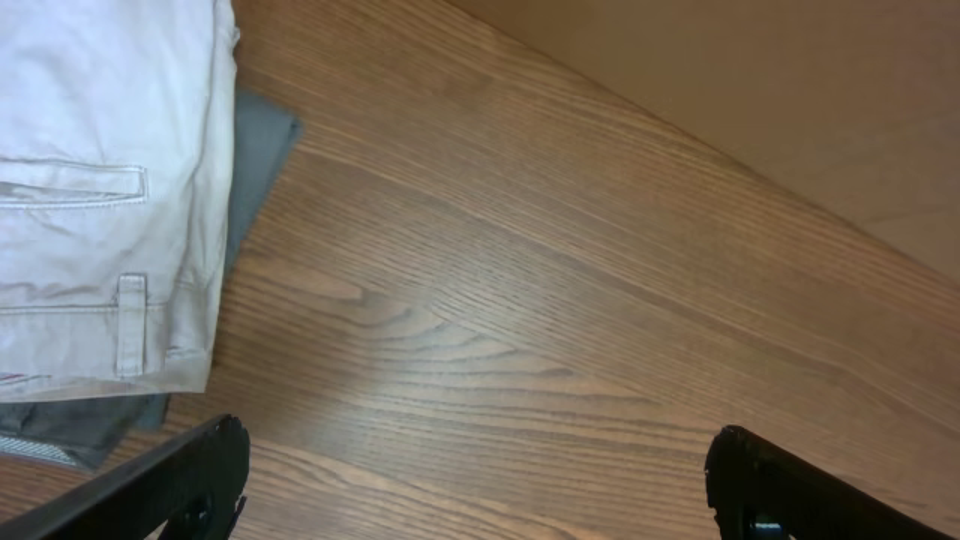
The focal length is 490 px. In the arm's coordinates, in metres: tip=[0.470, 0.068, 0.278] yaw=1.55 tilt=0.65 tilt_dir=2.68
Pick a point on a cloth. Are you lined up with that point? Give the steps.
Cloth: at (117, 69)
Going straight down, the gripper lands at: (359, 360)
Offset right in the image ≈ -0.145 m
Offset up in the image ≈ 0.166 m
Image right, in the arm's axes = (cos(yaw), sin(yaw)) = (cos(1.55), sin(1.55)) = (0.021, 1.000)
Image up, in the arm's axes = (-sin(yaw), cos(yaw)) = (-1.000, 0.021)
Move = offset right × image right + offset up × image up = -0.145 × (0.021, 1.000) + 0.166 × (-1.000, 0.021) = (-0.169, -0.142) m
Target = tip + move = (0.470, 0.068) + (-0.169, -0.142) = (0.301, -0.074) m
Distance to move = √((-0.169)² + (-0.142)²) = 0.221 m
Lined up (within 0.02 m)? 0.221 ≥ 0.02, so no
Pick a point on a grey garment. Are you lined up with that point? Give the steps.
Grey garment: at (68, 434)
Going straight down, the gripper lands at: (359, 360)
Offset right in the image ≈ -0.165 m
Offset up in the image ≈ -0.039 m
Image right, in the arm's axes = (cos(yaw), sin(yaw)) = (cos(1.55), sin(1.55)) = (0.021, 1.000)
Image up, in the arm's axes = (-sin(yaw), cos(yaw)) = (-1.000, 0.021)
Move = offset right × image right + offset up × image up = -0.165 × (0.021, 1.000) + (-0.039) × (-1.000, 0.021) = (0.036, -0.166) m
Target = tip + move = (0.470, 0.068) + (0.036, -0.166) = (0.506, -0.098) m
Distance to move = √(0.036² + (-0.166)²) = 0.170 m
Lined up (within 0.02 m)? 0.170 ≥ 0.02, so no
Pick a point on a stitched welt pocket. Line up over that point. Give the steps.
Stitched welt pocket: at (41, 185)
Going straight down, the gripper lands at: (359, 360)
Offset right in the image ≈ -0.176 m
Offset up in the image ≈ 0.097 m
Image right, in the arm's axes = (cos(yaw), sin(yaw)) = (cos(1.55), sin(1.55)) = (0.021, 1.000)
Image up, in the arm's axes = (-sin(yaw), cos(yaw)) = (-1.000, 0.021)
Move = offset right × image right + offset up × image up = -0.176 × (0.021, 1.000) + 0.097 × (-1.000, 0.021) = (-0.101, -0.174) m
Target = tip + move = (0.470, 0.068) + (-0.101, -0.174) = (0.369, -0.106) m
Distance to move = √((-0.101)² + (-0.174)²) = 0.201 m
Already lined up (within 0.02 m)? 0.201 ≥ 0.02, so no
